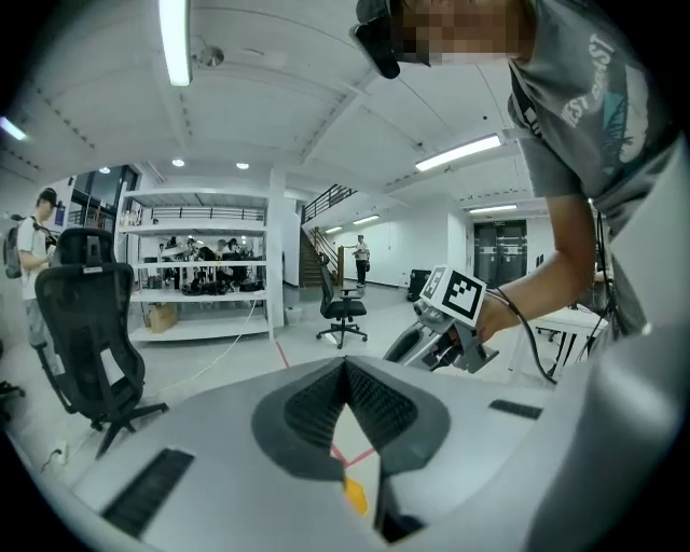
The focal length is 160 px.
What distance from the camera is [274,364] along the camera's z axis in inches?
61.22

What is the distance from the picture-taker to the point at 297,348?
1.947 m

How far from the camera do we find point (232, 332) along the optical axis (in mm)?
1914

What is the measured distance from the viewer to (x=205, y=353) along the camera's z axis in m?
1.567

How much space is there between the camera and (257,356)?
1690mm

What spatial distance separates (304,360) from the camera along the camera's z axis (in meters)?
1.695
